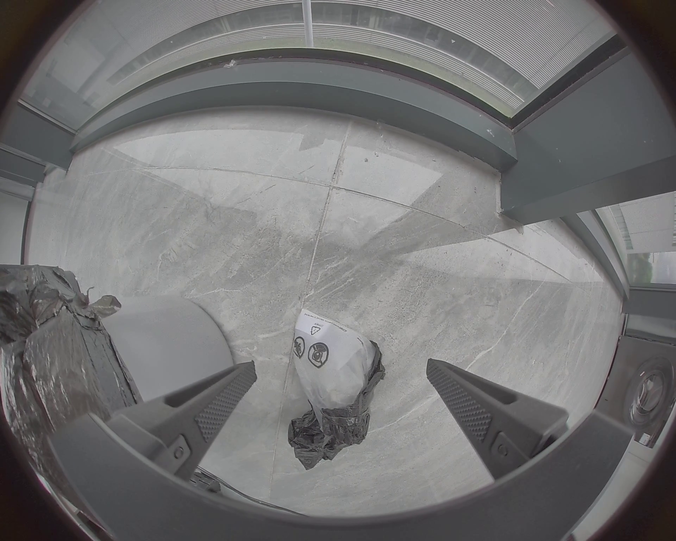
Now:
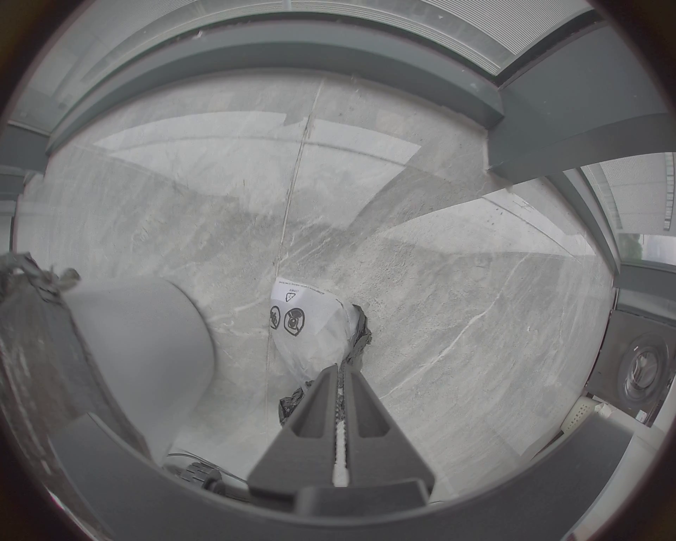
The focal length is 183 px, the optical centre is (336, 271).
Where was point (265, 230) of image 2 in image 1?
[294, 267]
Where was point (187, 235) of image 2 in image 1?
[217, 263]
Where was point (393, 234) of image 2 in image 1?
[410, 276]
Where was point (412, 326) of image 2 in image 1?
[422, 360]
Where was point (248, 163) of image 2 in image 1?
[279, 202]
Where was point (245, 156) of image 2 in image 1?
[277, 195]
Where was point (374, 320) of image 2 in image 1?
[388, 354]
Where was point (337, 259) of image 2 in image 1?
[358, 297]
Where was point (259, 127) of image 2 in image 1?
[291, 167]
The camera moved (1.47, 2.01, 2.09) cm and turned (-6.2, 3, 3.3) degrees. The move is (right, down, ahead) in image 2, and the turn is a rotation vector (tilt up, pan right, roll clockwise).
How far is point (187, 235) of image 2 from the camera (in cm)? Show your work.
In image 1: (217, 263)
Lens distortion: too large to triangulate
Depth by eye ≈ 18.4 cm
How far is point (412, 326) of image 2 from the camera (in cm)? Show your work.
In image 1: (422, 360)
Lens distortion: too large to triangulate
Depth by eye ≈ 22.5 cm
